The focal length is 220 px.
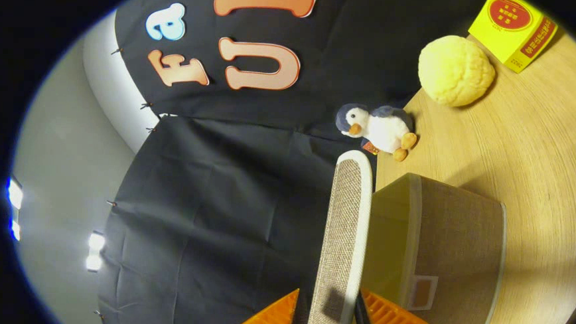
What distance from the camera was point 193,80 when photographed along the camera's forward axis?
0.862 metres

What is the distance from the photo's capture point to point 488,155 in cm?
23.4

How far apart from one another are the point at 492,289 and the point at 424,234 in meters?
0.153

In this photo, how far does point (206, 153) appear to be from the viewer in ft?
3.536

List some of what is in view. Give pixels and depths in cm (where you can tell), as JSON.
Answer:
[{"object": "wooden table", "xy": [547, 152]}, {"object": "round yellow sponge-like ball", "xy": [456, 71], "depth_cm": 24.7}, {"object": "storage box", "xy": [454, 258], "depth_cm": 13.5}, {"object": "toy penguin", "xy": [379, 128], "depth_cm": 50.6}, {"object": "yellow carton", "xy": [513, 27]}]

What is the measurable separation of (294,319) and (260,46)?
2.538 ft

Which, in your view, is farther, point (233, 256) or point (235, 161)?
point (235, 161)

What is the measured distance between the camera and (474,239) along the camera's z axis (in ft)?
0.483

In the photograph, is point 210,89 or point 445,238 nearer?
point 445,238

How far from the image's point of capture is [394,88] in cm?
65.1

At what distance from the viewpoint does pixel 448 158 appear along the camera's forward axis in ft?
1.124

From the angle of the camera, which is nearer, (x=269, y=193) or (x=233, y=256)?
(x=233, y=256)

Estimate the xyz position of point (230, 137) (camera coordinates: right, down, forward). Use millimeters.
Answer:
(-297, -154, 1098)

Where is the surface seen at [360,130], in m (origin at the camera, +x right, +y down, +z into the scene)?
(0.178, -0.096, 0.524)

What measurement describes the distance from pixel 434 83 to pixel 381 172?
0.428m

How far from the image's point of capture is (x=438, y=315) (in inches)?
4.23

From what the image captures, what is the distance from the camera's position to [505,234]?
15.5 centimetres

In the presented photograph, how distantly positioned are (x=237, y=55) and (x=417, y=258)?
823mm
